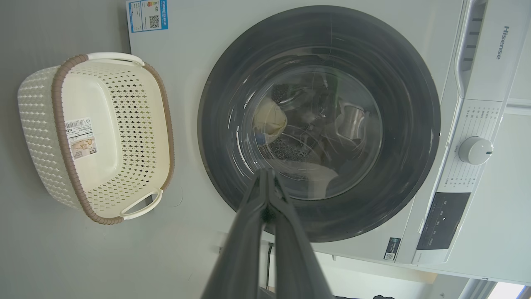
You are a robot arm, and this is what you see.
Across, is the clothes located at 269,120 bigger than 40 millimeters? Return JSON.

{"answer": true}

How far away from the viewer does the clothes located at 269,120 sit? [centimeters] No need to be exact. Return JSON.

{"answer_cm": 51}

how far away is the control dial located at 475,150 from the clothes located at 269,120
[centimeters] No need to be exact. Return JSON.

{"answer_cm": 41}

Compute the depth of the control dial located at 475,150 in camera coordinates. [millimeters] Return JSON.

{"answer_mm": 355}

